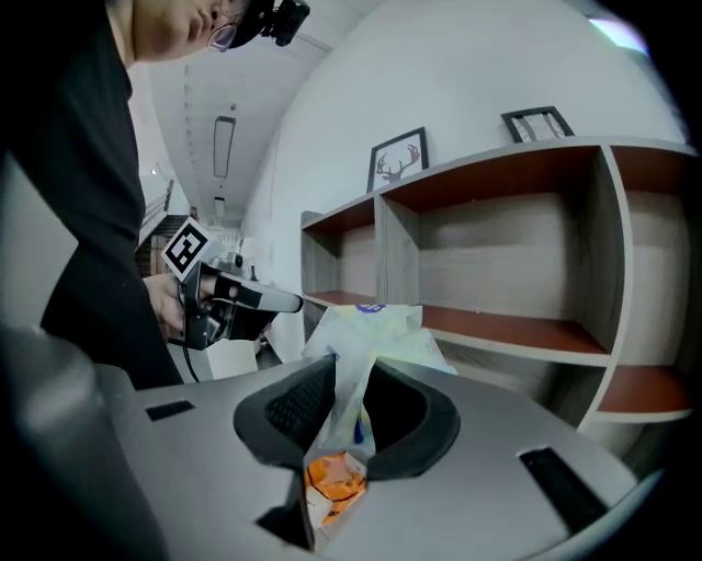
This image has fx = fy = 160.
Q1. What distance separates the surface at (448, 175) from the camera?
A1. 178 millimetres

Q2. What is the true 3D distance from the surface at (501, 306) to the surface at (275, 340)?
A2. 1547 millimetres

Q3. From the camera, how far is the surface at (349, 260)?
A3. 525 millimetres

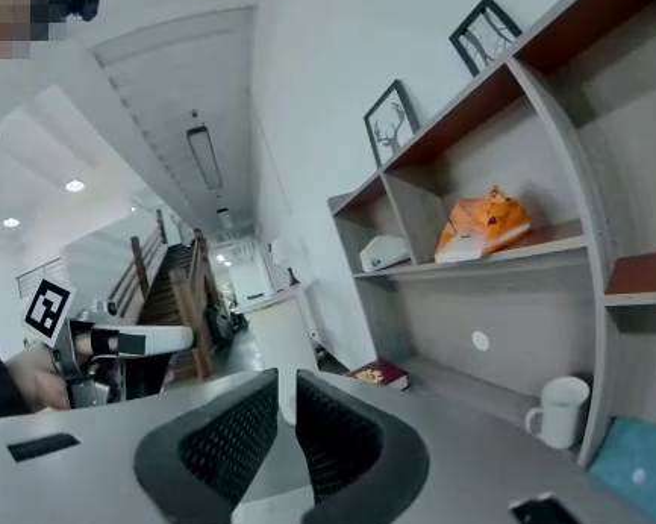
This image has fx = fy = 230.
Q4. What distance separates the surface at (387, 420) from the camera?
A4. 65 millimetres

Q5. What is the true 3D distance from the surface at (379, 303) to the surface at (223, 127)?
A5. 2475 millimetres

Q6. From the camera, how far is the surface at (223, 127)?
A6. 2128 millimetres

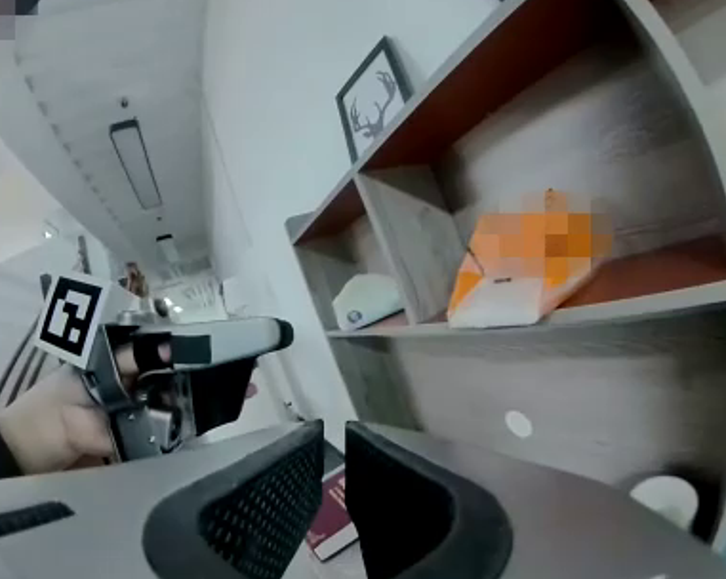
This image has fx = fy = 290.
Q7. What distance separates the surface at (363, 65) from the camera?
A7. 413 millimetres

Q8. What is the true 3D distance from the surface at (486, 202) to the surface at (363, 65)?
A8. 312 millimetres

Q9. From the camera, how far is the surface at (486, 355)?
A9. 434 millimetres

